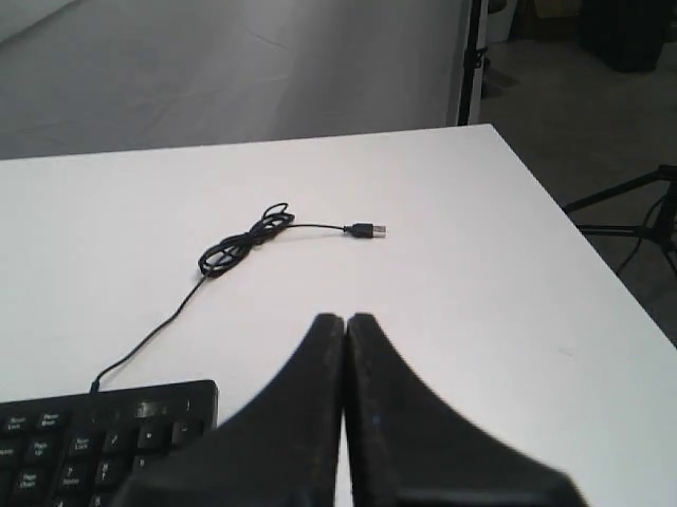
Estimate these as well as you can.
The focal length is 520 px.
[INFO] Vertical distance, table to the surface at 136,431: 2.4 centimeters
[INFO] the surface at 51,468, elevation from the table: 2.5 centimeters
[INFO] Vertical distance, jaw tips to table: 20.2 centimeters
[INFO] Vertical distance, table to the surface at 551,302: 0.0 centimeters
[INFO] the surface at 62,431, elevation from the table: 2.5 centimeters
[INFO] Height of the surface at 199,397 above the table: 2.4 centimeters
